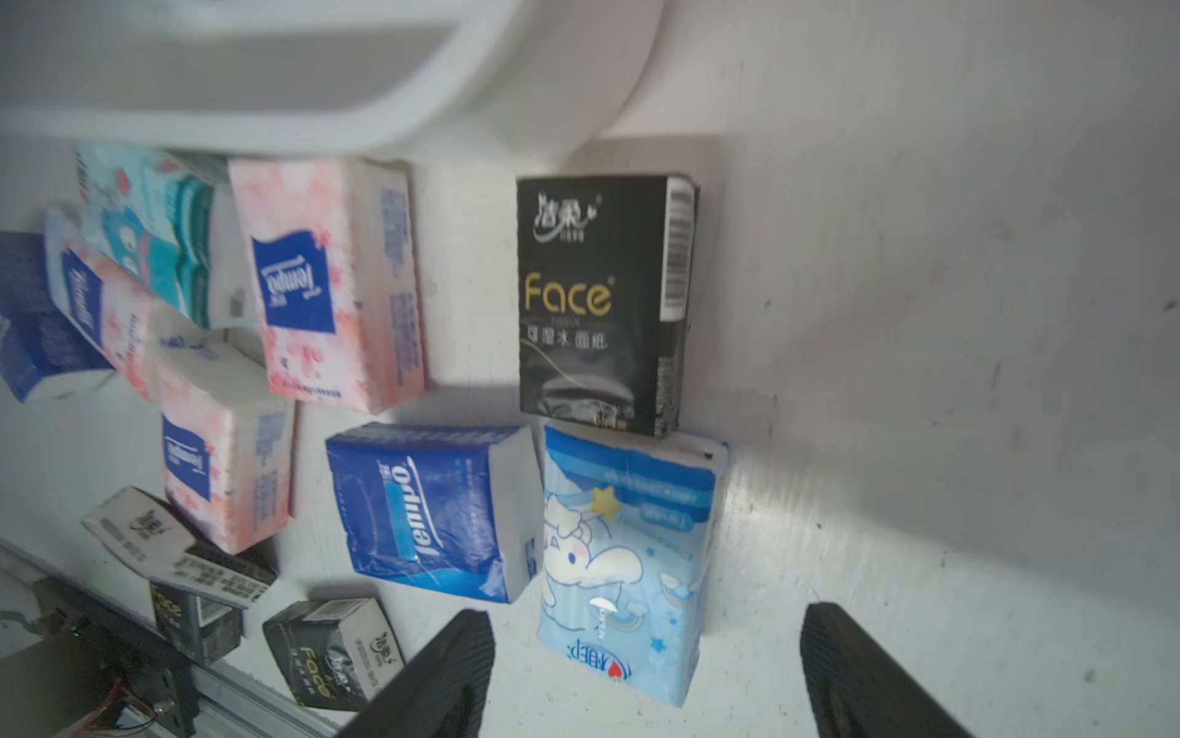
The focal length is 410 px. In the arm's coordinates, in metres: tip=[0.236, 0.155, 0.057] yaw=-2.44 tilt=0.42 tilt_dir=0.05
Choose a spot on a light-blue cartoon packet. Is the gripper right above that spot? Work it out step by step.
Light-blue cartoon packet: at (629, 561)
Spot straight below the gripper: (658, 554)
Gap right in the image ~ -0.008 m
Gap up in the image ~ -0.004 m
Image right, in the arm's axes = (cos(yaw), sin(yaw)) = (cos(-2.44), sin(-2.44)) = (-0.764, -0.645)
Image up, in the arm's axes = (-sin(yaw), cos(yaw)) = (0.645, -0.764)
Move = gap right * image right + gap up * image up = -0.008 * (-0.764, -0.645) + (-0.004) * (0.645, -0.764) = (0.004, 0.008) m
Target = tip + move = (0.236, 0.155) + (0.004, 0.008) = (0.240, 0.163) m
Distance to move = sqrt(0.004**2 + 0.008**2) = 0.009 m
Lined up (within 0.02 m)? 0.009 < 0.02, so yes
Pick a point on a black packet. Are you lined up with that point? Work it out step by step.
Black packet: at (601, 299)
Spot straight below the gripper: (658, 554)
Gap right in the image ~ -0.017 m
Gap up in the image ~ 0.067 m
Image right, in the arm's axes = (cos(yaw), sin(yaw)) = (cos(-2.44), sin(-2.44)) = (-0.764, -0.645)
Image up, in the arm's axes = (-sin(yaw), cos(yaw)) = (0.645, -0.764)
Move = gap right * image right + gap up * image up = -0.017 * (-0.764, -0.645) + 0.067 * (0.645, -0.764) = (0.056, -0.040) m
Target = tip + move = (0.236, 0.155) + (0.056, -0.040) = (0.292, 0.115) m
Distance to move = sqrt(0.056**2 + (-0.040)**2) = 0.069 m
Lined up (within 0.02 m)? 0.069 >= 0.02, so no
